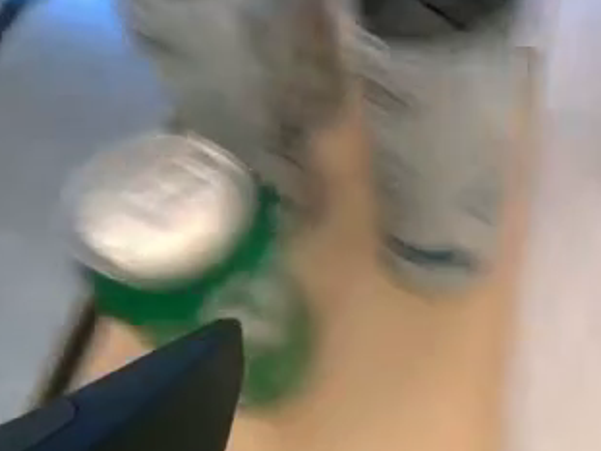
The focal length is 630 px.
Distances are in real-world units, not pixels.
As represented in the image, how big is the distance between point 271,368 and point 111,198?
9.2 centimetres

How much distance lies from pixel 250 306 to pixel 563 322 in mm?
203

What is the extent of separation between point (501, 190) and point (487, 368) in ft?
0.289

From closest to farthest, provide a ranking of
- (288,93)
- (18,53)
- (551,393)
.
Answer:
(288,93) < (551,393) < (18,53)

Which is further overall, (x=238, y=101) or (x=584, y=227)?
(x=584, y=227)

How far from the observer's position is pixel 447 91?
17.8 centimetres

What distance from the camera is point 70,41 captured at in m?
1.763

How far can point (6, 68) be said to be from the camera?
174.5 centimetres

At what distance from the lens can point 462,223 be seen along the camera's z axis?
0.237m

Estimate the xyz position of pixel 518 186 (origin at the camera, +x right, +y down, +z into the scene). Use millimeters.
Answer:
(136, -24, 375)

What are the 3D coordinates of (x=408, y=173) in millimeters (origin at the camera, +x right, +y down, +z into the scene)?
(38, -18, 215)

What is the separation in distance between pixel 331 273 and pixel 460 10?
0.164m

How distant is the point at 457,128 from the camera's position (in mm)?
190

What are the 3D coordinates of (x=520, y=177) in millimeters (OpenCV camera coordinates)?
(138, -30, 379)

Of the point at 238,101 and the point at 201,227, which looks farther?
the point at 238,101

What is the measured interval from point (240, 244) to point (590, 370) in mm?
217

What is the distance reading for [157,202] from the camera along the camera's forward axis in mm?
192

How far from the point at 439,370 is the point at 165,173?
0.154 meters

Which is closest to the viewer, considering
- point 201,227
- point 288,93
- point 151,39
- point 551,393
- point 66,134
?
point 201,227

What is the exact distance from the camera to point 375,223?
323 mm

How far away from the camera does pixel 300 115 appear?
27.1cm

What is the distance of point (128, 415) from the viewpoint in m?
0.075

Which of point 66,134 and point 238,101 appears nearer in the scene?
point 238,101
